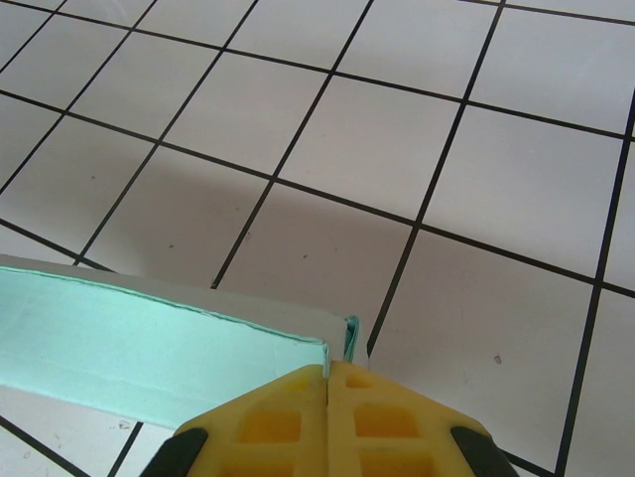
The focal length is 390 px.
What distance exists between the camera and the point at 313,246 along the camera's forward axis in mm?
241

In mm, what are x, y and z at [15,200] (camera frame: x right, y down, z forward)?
(-227, -32, 292)

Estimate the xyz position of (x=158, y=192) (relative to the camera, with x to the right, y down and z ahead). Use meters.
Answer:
(-0.112, -0.035, 0.275)

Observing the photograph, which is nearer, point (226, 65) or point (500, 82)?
point (500, 82)

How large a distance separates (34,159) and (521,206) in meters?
0.356

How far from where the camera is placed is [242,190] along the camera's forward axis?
0.265 meters

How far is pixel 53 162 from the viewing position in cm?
30.2

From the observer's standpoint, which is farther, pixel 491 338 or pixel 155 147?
pixel 155 147

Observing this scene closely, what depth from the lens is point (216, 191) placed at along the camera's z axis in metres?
0.268

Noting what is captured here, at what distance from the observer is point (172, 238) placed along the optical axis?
258 millimetres

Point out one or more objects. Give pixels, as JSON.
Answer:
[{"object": "thin wall", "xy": [336, 349]}]

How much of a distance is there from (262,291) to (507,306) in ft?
0.450

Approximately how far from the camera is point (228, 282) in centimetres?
24.0

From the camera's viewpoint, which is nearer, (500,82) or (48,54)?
(500,82)

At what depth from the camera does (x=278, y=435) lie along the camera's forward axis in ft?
0.239

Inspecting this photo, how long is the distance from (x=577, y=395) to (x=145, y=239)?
0.263 metres

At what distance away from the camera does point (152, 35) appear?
0.347 metres

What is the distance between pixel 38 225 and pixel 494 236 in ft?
1.012
